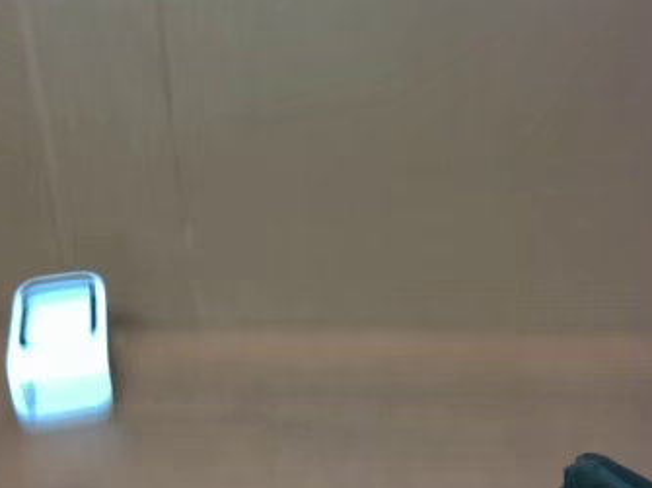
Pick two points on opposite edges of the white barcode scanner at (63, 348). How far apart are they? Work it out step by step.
Actual span ~ 9.3 cm
Endpoints: (5, 353), (108, 346)
Span in the image = sqrt((108 - 5)**2 + (353 - 346)**2) = 103 px
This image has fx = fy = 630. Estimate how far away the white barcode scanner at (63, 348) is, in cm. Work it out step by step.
Depth = focal length * actual span / span in the image = 630 * 9.3 / 103 = 56.9 cm
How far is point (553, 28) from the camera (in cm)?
54.4
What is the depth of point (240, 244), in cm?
67.1
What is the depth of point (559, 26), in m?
0.54
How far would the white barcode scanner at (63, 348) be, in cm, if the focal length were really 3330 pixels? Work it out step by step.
Depth = focal length * actual span / span in the image = 3330 * 9.3 / 103 = 300.7 cm
